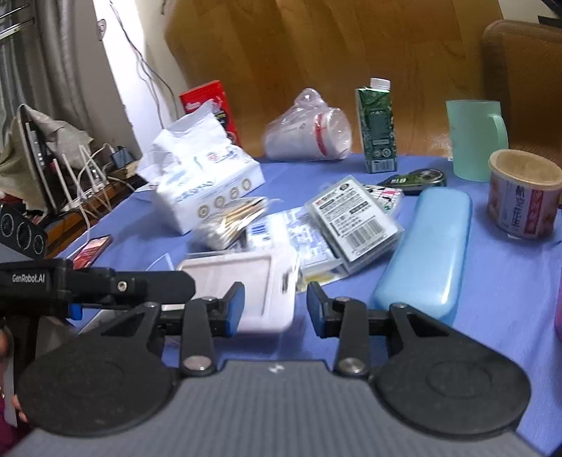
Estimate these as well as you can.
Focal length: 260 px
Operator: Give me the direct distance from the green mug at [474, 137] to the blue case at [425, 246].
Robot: 20.5cm
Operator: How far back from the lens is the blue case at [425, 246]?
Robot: 14.5cm
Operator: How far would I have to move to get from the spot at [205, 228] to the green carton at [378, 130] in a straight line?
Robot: 25.3cm
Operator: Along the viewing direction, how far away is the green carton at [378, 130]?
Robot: 31.7cm
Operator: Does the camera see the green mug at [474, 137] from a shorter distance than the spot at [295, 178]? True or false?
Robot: true
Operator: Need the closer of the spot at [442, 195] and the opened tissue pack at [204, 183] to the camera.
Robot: the spot at [442, 195]
